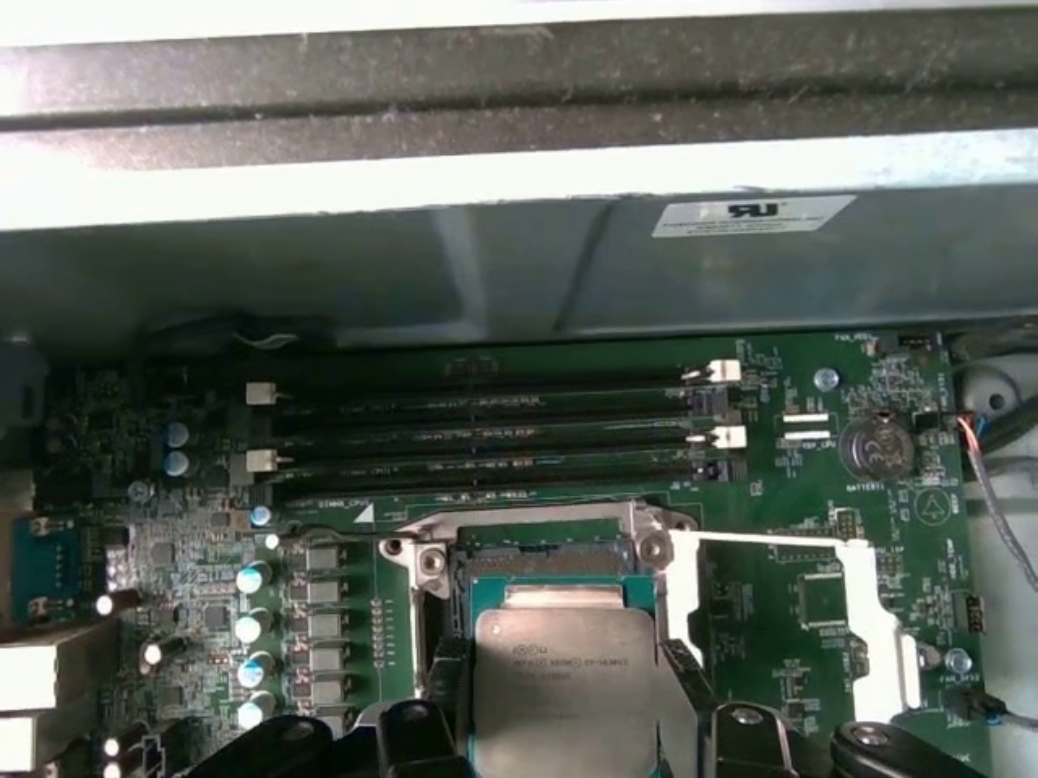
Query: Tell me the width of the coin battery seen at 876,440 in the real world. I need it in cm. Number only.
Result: 2.4
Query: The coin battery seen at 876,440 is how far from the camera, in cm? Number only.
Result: 20.8
